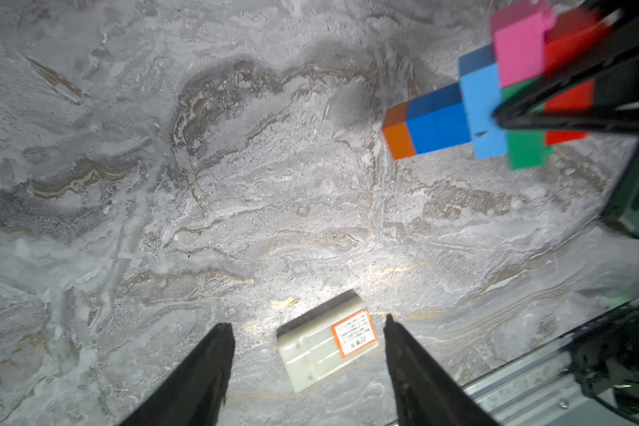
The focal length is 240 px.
Query: Sideways distance, fingertips to the orange brick at column 394, row 128?
Result: Right: 0.069 meters
Query: Sideways distance, fingertips to the small blue brick at column 480, row 83?
Result: Right: 0.113 meters
Query: From the end effector's own viewpoint, up or down to point at the small blue brick at column 480, row 83?
Result: Up
Query: After going 0.2 meters forward, am I still short of the orange brick at column 394, row 128? Yes or no?
Result: No
Query: In gripper-forward terms, how far away is the small blue brick at column 480, row 83 from the tips?
Result: Approximately 0.113 meters
